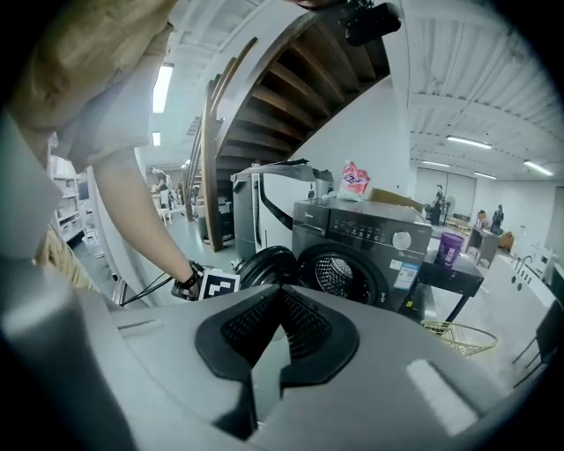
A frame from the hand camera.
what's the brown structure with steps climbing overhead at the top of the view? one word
Staircase
the depth at pixel [267, 193] (m)? Roughly is fine.
The depth is 0.9 m.
Is it pixel [269, 205] or pixel [180, 141] that's farther from the camera?
My answer is pixel [180, 141].
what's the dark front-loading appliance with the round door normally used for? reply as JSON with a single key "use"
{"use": "washing clothes"}
Under 0.6 m from the camera, pixel [237, 265]? (yes/no)
No
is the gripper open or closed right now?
The gripper looks open, with a gap between its two black fingers.
Which of these is closer to the viewer: pixel [196, 158] or the machine at [371, 237]?
Closer: the machine at [371, 237]
